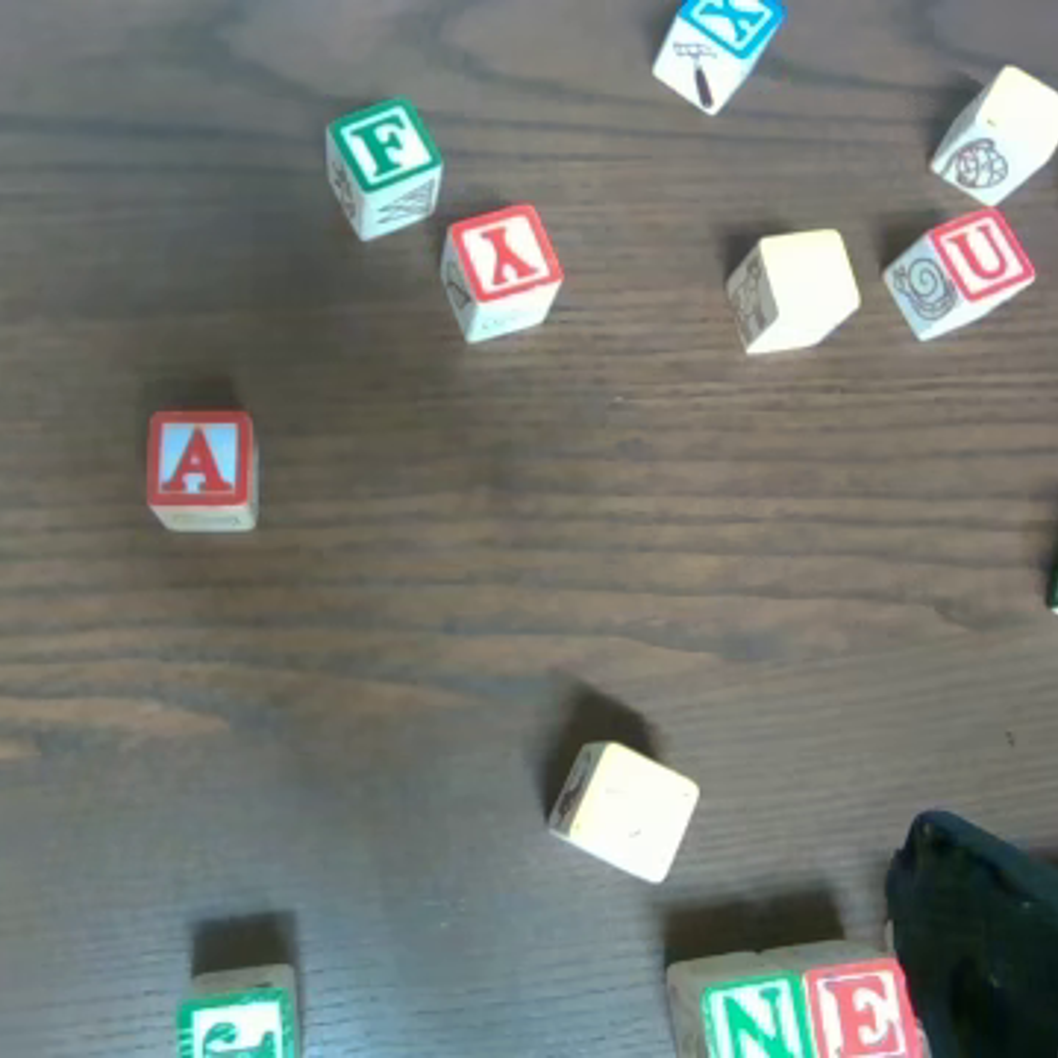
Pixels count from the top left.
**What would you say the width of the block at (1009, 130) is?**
3.4 cm

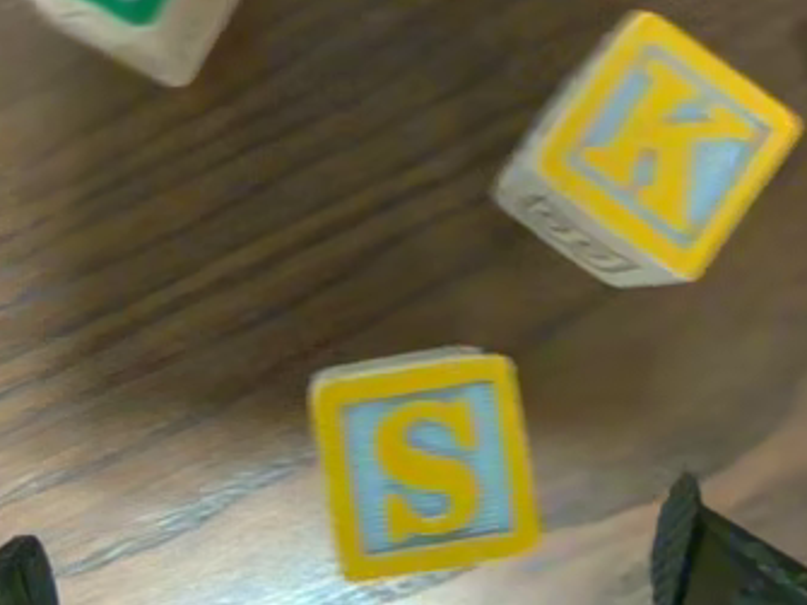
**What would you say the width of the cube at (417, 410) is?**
2.9 cm

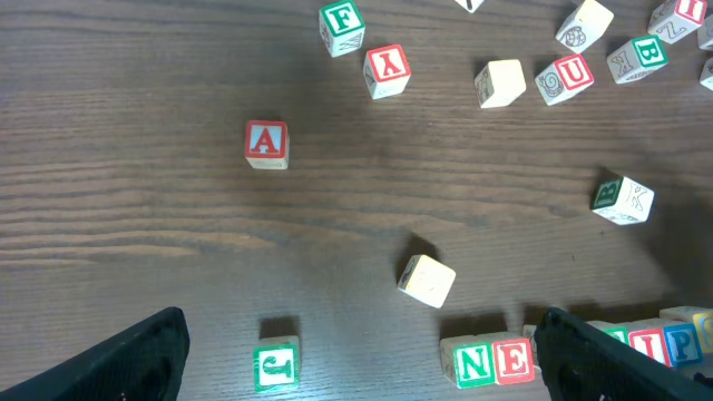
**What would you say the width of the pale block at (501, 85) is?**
4.0 cm

